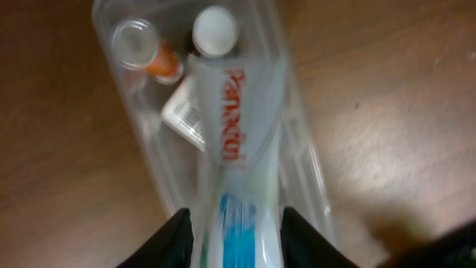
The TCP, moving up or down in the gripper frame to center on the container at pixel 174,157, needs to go 81 mm down.
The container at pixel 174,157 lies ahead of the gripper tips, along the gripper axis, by 178 mm.
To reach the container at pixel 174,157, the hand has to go left.
